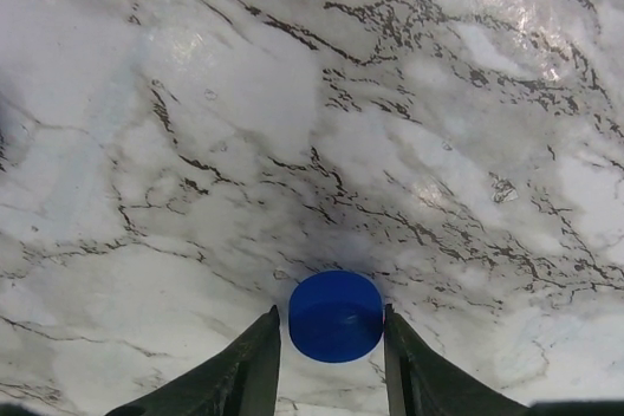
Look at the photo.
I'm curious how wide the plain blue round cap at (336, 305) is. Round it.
Best guess: 3 cm.
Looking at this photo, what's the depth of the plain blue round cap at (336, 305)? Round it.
Roughly 14 cm.
